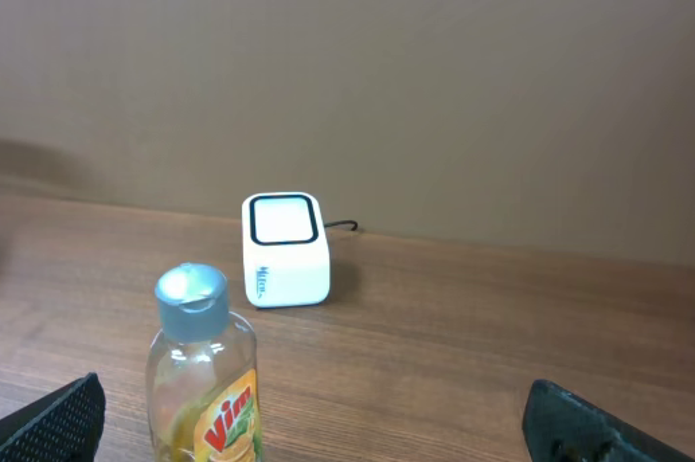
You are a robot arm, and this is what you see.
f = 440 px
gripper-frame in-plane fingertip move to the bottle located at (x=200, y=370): 2.1 in to the left / 2.6 in down
